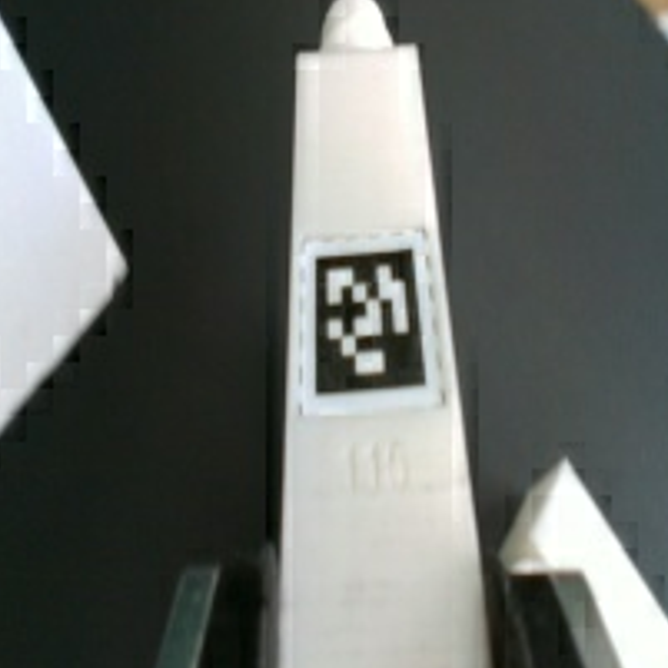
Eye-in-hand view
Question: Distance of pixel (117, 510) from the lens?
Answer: 7.5 in

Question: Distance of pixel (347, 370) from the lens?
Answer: 3.8 in

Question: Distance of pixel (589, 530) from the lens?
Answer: 6.8 in

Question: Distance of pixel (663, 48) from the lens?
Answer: 10.3 in

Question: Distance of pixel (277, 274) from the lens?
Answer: 8.5 in

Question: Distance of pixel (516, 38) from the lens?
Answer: 10.1 in

